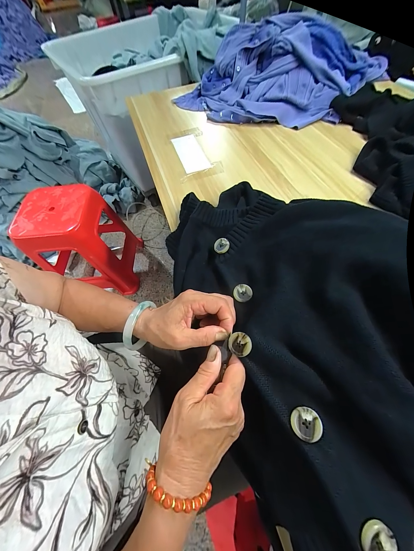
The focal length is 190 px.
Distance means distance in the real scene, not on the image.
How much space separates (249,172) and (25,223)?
0.907 m

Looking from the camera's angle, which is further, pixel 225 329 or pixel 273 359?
pixel 225 329

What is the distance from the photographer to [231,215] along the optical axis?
0.357 meters

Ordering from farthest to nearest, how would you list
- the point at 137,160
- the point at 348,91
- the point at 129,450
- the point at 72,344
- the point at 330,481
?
the point at 137,160
the point at 348,91
the point at 129,450
the point at 72,344
the point at 330,481

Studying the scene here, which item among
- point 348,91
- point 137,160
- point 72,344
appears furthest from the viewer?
point 137,160

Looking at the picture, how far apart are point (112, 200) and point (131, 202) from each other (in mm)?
129

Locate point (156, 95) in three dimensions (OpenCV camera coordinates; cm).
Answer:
(-19.2, -69.2, 74.0)

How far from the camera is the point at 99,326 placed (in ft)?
0.975

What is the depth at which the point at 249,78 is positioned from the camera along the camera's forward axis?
0.690 meters

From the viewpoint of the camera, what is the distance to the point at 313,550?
0.172m

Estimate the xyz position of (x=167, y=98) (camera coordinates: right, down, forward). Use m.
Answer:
(-0.146, -0.662, 0.721)

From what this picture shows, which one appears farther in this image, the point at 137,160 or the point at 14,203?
the point at 14,203

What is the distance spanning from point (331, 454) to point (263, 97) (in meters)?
0.944

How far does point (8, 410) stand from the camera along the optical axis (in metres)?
0.153

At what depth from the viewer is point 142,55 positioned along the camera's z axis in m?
1.044

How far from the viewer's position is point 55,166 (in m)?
1.259

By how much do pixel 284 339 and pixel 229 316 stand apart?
0.065 metres

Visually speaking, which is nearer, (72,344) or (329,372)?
(329,372)

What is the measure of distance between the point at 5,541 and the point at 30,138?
66.37 inches

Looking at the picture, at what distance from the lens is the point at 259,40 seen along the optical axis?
72.0 centimetres

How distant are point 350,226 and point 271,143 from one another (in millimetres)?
519

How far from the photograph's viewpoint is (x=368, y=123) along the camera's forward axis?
1.999ft

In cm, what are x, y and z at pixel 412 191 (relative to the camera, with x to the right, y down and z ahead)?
(46.3, -19.1, 43.5)
